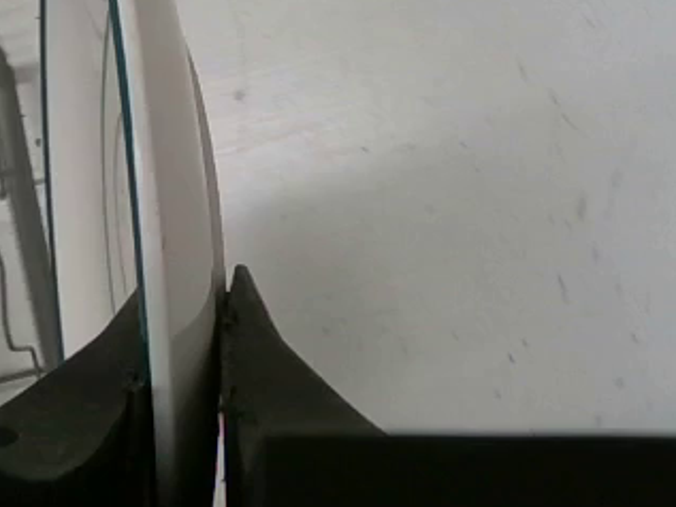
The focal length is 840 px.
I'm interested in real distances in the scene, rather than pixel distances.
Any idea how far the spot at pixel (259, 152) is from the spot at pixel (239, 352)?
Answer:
36.5cm
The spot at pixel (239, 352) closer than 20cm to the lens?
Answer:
Yep
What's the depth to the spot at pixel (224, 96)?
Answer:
46.2cm
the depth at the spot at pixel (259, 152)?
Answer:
46.1cm
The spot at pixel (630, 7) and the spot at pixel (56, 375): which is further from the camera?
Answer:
The spot at pixel (630, 7)
